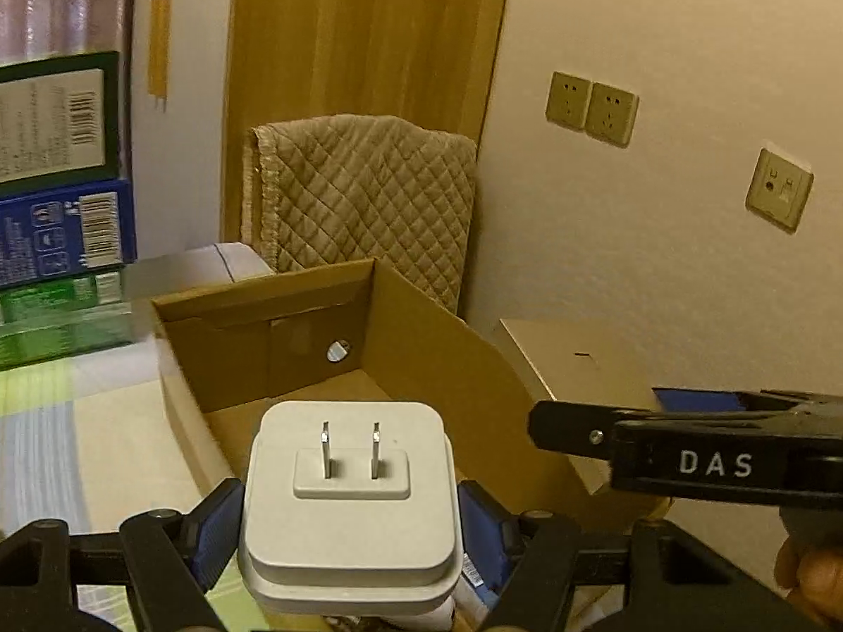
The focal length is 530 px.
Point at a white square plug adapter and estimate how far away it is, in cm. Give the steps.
Pixel: (348, 514)
Edges: (243, 509), (458, 509)
Size in pixels = 458 - 243 = 215 px
Real size ≈ 5.5 cm
Distance from the camera = focal length * real size / size in pixels = 530 * 5.5 / 215 = 13.6 cm
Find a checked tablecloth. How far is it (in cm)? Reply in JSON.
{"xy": [13, 437], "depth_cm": 41.3}
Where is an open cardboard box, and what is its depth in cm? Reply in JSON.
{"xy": [436, 331], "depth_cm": 43.4}
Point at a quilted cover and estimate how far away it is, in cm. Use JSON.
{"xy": [366, 197], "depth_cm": 79.2}
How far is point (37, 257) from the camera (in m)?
0.437
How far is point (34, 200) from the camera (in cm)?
40.5
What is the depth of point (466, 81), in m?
0.834
